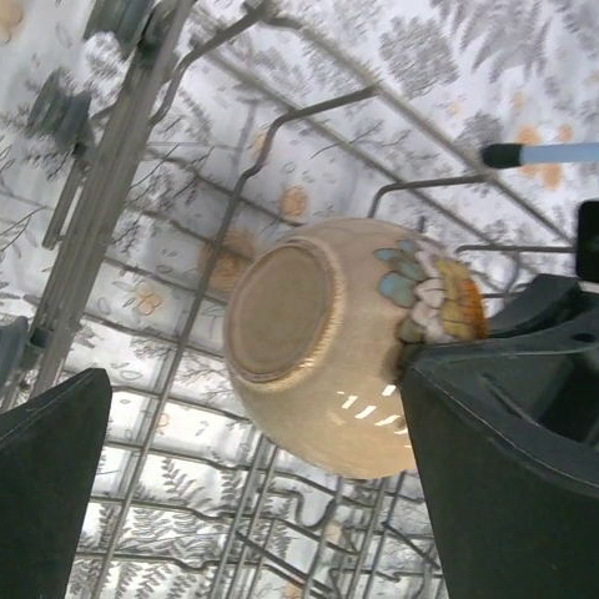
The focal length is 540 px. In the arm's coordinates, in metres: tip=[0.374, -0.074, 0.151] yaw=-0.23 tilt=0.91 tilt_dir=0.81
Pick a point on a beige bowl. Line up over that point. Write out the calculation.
Beige bowl: pixel (355, 290)
Spot straight below the gripper: (106, 313)
Offset right in the image ≈ 0.051 m
Offset up in the image ≈ 0.019 m
Image right, in the arm's axes = (cos(yaw), sin(yaw)) = (cos(-0.23), sin(-0.23)) = (0.974, -0.228)
Image up, in the arm's axes = (-sin(yaw), cos(yaw)) = (0.228, 0.974)
Move = offset right × image right + offset up × image up = 0.051 × (0.974, -0.228) + 0.019 × (0.228, 0.974) = (0.054, 0.007) m
Target = tip + move = (0.374, -0.074) + (0.054, 0.007) = (0.428, -0.067) m
Distance to move = √(0.054² + 0.007²) = 0.054 m
Lined up before moving (within 0.02 m)? 0.054 ≥ 0.02, so no
